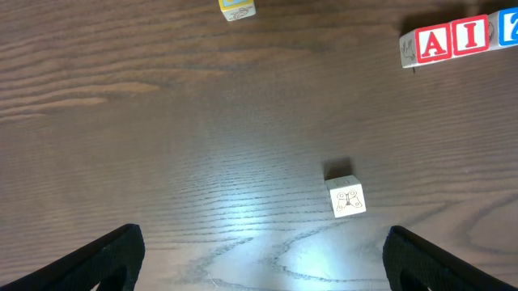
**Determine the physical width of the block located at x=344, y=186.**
I'd estimate 30 mm.

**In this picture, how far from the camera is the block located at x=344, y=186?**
247 mm or so.

